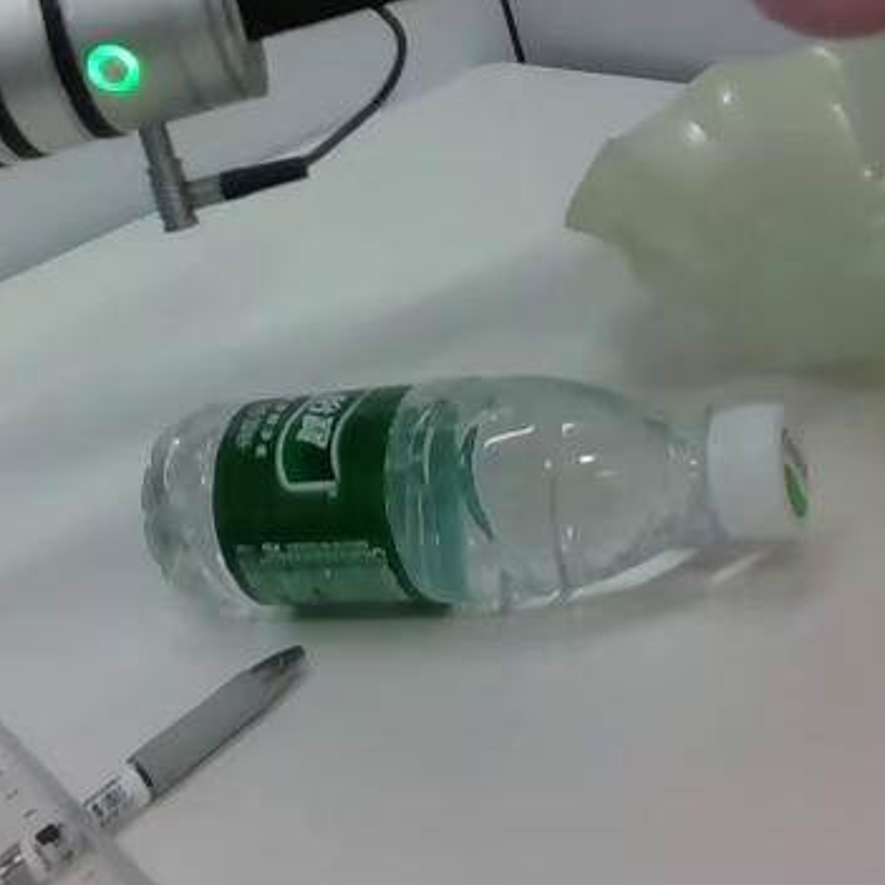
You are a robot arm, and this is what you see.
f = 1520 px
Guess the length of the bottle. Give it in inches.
7.1 inches

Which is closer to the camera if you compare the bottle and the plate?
the bottle

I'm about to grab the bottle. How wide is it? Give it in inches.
2.4 inches

